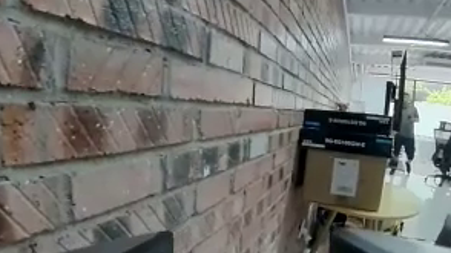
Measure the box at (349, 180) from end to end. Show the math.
Actual size ≈ 31.7 cm
Endpoints: (303, 173), (382, 185)
Size in pixels = √((382 − 303)² + (185 − 173)²) = 80 px
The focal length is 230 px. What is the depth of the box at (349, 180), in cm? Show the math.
Depth = focal length × actual size ÷ size in pixels = 230 × 31.7 ÷ 80 = 91.1 cm
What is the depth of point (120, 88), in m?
0.211
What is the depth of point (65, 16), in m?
0.152
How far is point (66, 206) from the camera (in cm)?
16.6
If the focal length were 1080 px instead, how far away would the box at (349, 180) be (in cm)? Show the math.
Depth = focal length × actual size ÷ size in pixels = 1080 × 31.7 ÷ 80 = 427.9 cm
